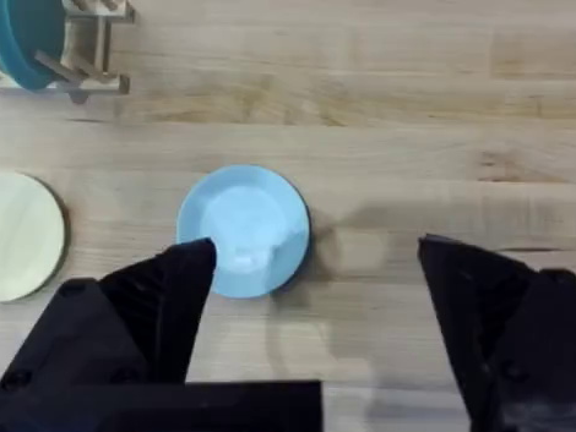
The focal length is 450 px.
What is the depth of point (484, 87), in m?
0.392
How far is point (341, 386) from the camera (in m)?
0.378
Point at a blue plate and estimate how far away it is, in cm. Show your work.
Location: (244, 207)
Edge pixels: (208, 175), (285, 282)
Span in pixels = √((285 - 208)² + (282 - 175)²) = 132 px
Physical span ≈ 11.5 cm
Depth = focal length × physical span / span in pixels = 450 × 11.5 / 132 = 39.2 cm
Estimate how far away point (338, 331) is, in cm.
38.2
